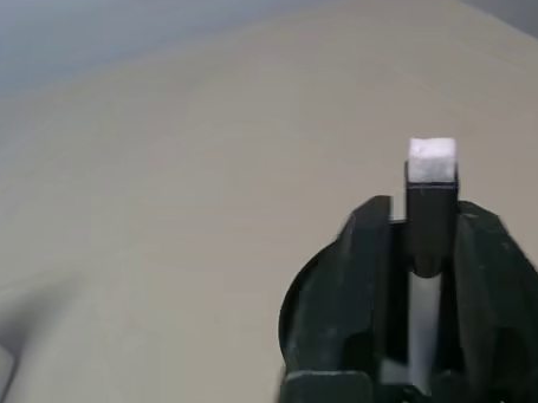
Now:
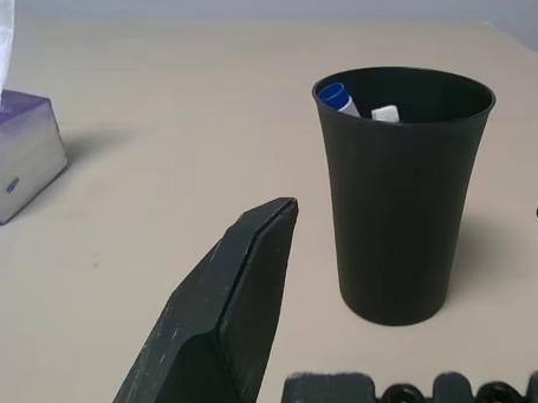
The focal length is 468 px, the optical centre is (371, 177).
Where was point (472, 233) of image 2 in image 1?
hidden
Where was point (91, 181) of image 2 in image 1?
[50, 379]
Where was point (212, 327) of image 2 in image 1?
on the gripper
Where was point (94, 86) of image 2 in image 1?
[16, 214]
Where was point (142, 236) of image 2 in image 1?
out of view
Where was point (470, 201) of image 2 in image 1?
hidden
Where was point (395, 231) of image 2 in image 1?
out of view
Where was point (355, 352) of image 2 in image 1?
out of view
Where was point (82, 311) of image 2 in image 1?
out of view
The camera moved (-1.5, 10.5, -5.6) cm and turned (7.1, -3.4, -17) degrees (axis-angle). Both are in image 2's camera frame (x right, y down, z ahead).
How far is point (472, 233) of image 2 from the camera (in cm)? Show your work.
Same point in image 1: hidden, so can't triangulate
Estimated depth ≈ 31.5 cm
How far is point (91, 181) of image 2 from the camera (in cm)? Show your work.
Same point in image 1: (50, 379)
Lens distortion: too large to triangulate
Estimated depth ≈ 36.4 cm
